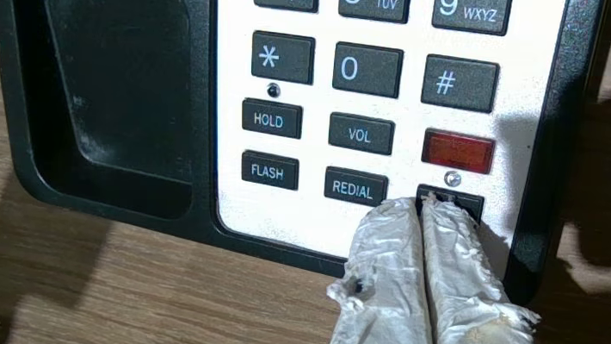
The keys is at a depth of 113 mm.
The longest side of the keys is approximately 14 mm.
